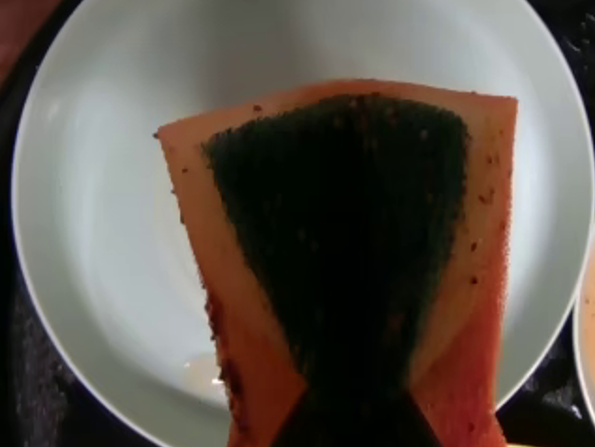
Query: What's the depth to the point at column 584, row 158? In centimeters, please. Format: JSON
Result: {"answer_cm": 19.6}
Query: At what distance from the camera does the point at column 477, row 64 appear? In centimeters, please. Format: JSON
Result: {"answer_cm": 20.3}
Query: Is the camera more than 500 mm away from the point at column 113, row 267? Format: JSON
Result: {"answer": false}
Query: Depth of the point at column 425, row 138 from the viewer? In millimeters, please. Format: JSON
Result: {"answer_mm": 82}
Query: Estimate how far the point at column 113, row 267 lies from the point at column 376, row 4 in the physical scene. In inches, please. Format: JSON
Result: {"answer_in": 4.9}
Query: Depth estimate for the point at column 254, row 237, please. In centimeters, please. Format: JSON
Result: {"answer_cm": 8.2}
